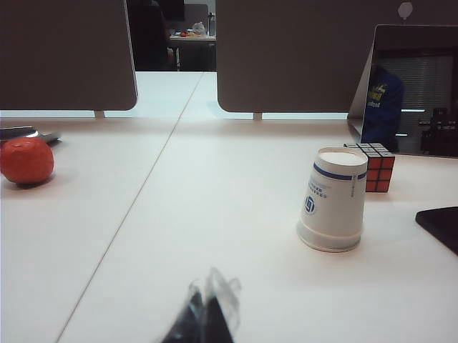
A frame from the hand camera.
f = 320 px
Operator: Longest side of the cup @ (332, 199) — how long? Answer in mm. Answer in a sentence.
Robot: End to end, the cup @ (332, 199) spans about 120 mm.
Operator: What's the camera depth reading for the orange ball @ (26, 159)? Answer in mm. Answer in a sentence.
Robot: The camera depth at the orange ball @ (26, 159) is 466 mm.
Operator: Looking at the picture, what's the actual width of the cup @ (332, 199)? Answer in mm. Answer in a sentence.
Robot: Measured across, the cup @ (332, 199) comes to 61 mm.
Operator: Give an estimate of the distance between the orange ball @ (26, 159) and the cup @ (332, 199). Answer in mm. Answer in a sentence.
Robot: The direct distance between the orange ball @ (26, 159) and the cup @ (332, 199) works out to 421 mm.
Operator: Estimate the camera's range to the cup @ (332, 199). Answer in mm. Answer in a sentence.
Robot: The cup @ (332, 199) is at a depth of 342 mm.
